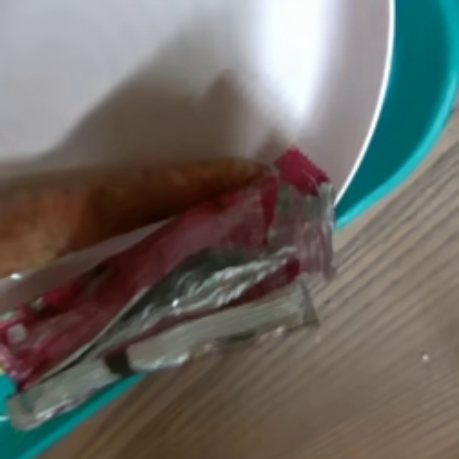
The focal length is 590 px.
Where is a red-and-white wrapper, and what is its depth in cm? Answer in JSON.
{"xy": [198, 291], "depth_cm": 15.6}
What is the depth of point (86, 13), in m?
0.17
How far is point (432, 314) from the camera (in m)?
0.25
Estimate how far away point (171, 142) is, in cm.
19.0
